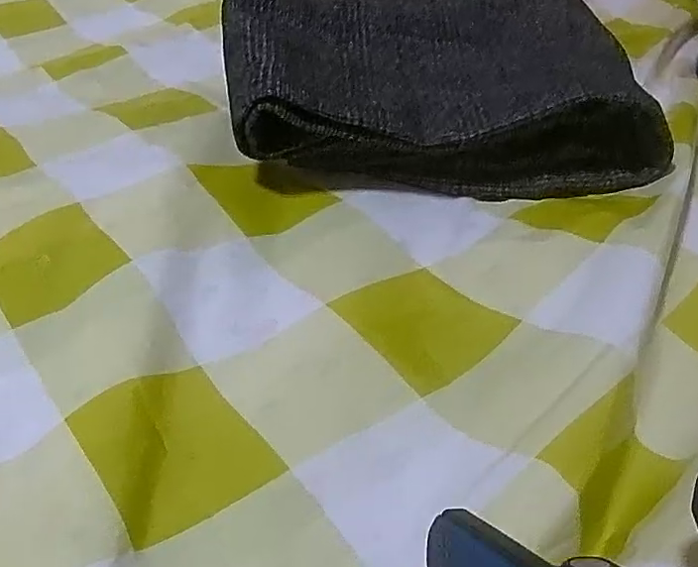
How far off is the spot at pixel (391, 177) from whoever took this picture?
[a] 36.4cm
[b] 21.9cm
a
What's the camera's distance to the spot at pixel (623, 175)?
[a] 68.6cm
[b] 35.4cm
b
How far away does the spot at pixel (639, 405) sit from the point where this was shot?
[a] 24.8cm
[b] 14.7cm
a
